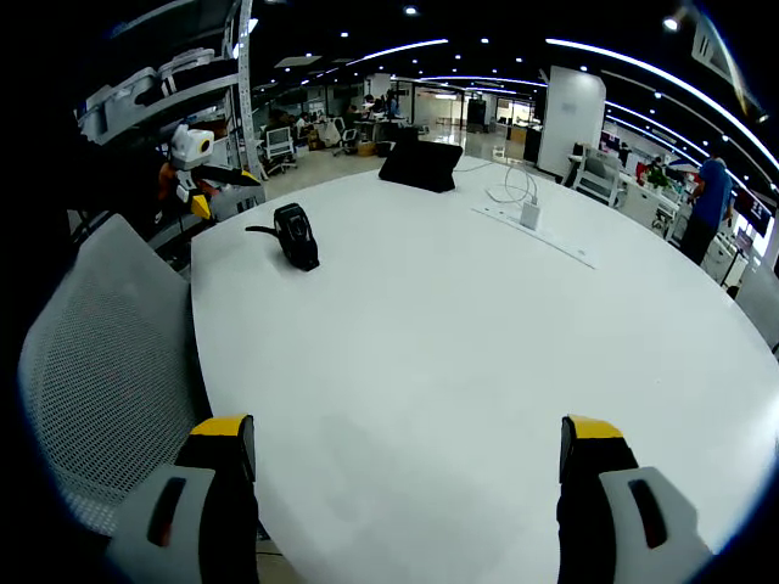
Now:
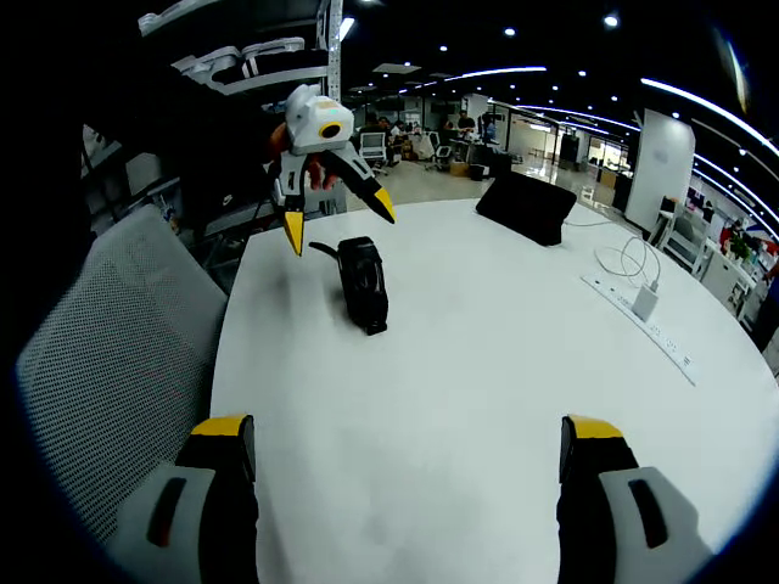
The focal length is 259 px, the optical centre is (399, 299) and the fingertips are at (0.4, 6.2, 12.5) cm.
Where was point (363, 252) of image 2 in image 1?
[293, 212]
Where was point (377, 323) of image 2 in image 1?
[312, 261]
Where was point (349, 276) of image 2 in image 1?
[286, 232]
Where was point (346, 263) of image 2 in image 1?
[281, 224]
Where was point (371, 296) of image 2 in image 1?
[304, 243]
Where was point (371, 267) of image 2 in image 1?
[301, 220]
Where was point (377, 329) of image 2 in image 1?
[312, 266]
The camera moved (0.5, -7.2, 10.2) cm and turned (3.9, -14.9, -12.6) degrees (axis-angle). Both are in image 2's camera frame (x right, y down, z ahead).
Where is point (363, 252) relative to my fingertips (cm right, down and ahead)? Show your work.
Match in image 1: (293, 212)
Lens distortion: too large to triangulate
Estimated depth ≈ 27.0 cm
Right of the camera = (x - centre x) × depth / focal length = (363 - 399) × 27.0 / 259 = -3.8 cm
Down from the camera = (y - centre y) × depth / focal length = (252 - 299) × 27.0 / 259 = -4.9 cm
From the fingertips = (right, down, depth) - fingertips = (-3.8, -4.9, 27.0) - (0.4, 6.2, 12.5) = (-4.2, -11.1, 14.5) cm
Between the fingers? no
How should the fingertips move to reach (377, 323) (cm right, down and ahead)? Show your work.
Match in image 1: (312, 261)
Lens distortion: small
Without the rotation = (312, 261) rotated by (-3.9, 14.9, 12.6) degrees = (390, 270)
Disparity in y = 270 - 323 = -53 px
Pixels from centre = 270 - 299 = -29 px
Depth = (focal length × move down - pixels from centre × move ahead) / disparity = (259 × (-7.2) - (-29) × 10.2) / (-53) = (-1864.8 - (-295.8)) / (-53) = -1569 / (-53) = 29.6 cm
Right of the camera = (x - centre x) × depth / focal length = (377 - 399) × 29.6 / 259 = -2.5 cm
Down from the camera = (y - centre y) × depth / focal length = (323 - 299) × 29.6 / 259 = 2.7 cm
From the fingertips = (right, down, depth) - fingertips = (-2.5, 2.7, 29.6) - (0.4, 6.2, 12.5) = (-2.9, -3.5, 17.1) cm
Between the fingers? no
